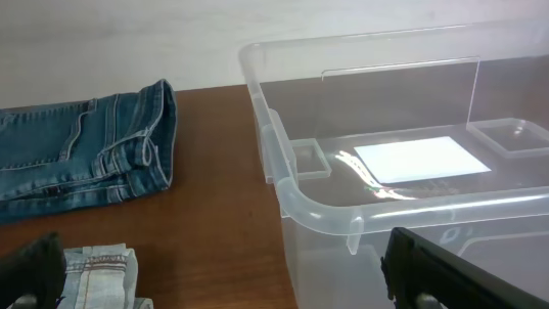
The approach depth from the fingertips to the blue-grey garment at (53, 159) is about 26.0 cm.
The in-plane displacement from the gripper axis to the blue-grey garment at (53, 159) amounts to 20.4 cm left and 12.8 cm down.
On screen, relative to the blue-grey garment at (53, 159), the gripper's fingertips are lower.
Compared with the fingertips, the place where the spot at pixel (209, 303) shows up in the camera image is lower.
